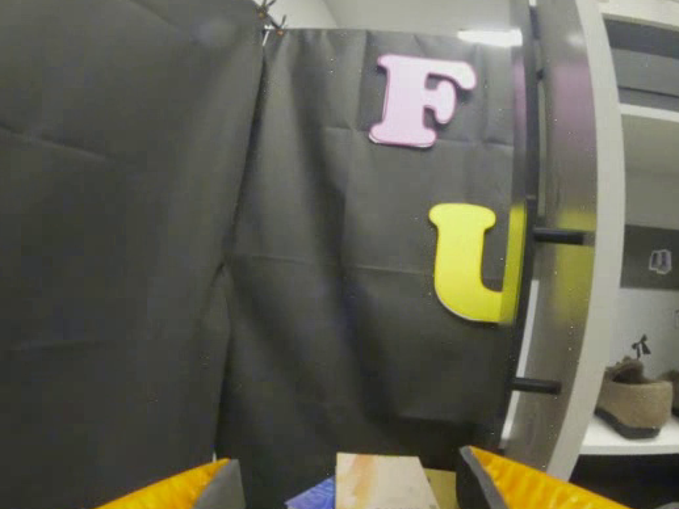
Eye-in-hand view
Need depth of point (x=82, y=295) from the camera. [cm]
I'd say 79.2 centimetres.
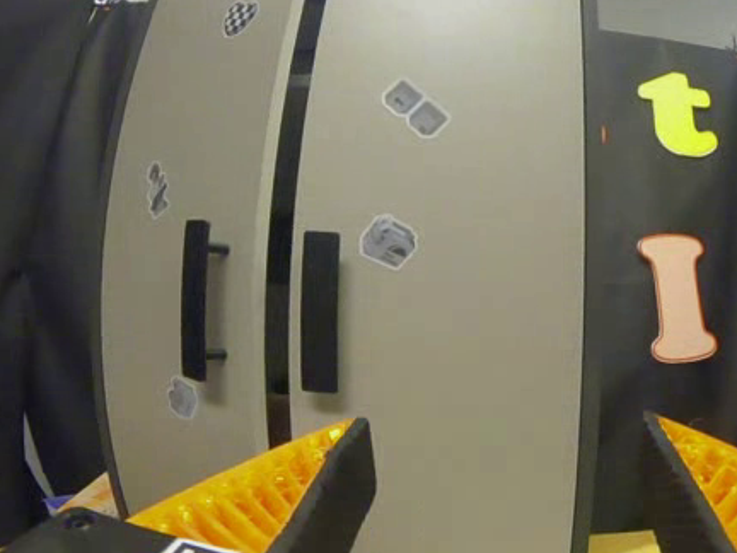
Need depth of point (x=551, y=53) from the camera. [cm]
I'd say 41.8 centimetres.
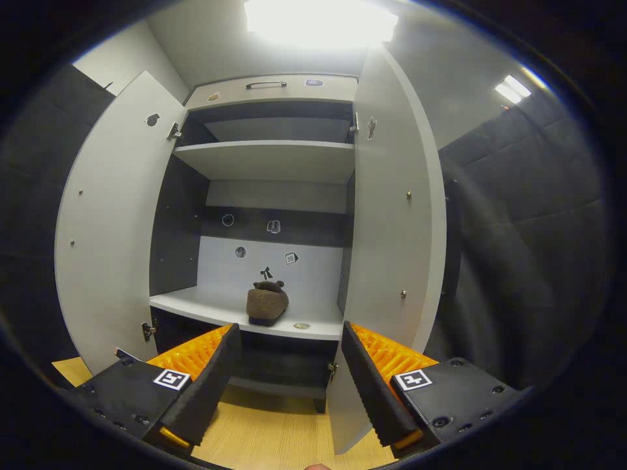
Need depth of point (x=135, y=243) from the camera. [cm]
I'd say 32.6 centimetres.
